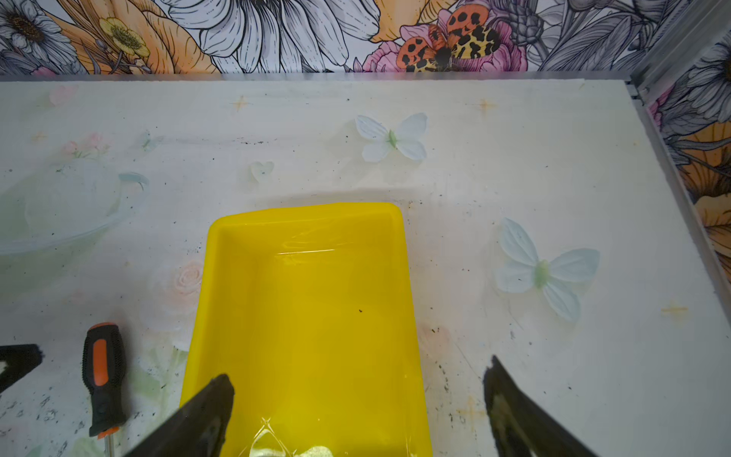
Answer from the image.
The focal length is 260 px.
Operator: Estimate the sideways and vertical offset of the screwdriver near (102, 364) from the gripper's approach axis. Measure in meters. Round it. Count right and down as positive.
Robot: (-0.25, 0.13)
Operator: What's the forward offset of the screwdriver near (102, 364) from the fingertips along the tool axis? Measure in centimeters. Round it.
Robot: 11
